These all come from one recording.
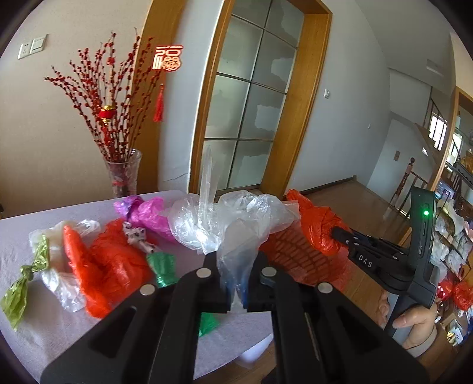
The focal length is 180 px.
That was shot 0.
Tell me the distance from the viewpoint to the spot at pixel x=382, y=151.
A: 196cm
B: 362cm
B
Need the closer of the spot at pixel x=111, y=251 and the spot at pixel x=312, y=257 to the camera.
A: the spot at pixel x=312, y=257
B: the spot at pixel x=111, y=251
B
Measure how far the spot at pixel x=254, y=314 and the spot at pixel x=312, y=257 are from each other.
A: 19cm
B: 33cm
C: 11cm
B
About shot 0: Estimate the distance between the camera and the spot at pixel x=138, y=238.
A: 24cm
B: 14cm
A
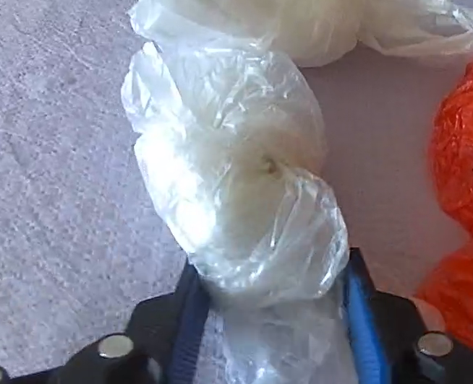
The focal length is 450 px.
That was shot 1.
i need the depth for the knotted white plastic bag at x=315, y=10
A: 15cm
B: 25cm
A
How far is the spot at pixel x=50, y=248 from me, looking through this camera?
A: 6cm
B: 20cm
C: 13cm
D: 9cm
C
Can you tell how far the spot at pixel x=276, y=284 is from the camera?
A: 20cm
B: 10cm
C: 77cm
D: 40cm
B
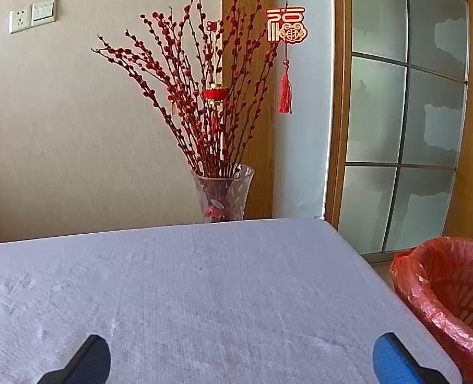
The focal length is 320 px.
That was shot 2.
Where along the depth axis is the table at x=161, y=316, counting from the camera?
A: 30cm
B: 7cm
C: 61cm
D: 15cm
A
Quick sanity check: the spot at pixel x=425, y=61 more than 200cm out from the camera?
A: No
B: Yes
A
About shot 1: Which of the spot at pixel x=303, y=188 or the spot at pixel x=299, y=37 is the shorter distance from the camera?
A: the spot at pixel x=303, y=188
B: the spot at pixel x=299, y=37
A
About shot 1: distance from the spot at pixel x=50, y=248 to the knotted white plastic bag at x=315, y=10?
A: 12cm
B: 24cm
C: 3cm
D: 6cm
A
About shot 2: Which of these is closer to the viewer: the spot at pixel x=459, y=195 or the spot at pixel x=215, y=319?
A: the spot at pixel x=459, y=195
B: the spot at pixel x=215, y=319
B
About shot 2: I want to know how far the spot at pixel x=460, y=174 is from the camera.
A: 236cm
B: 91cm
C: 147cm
C
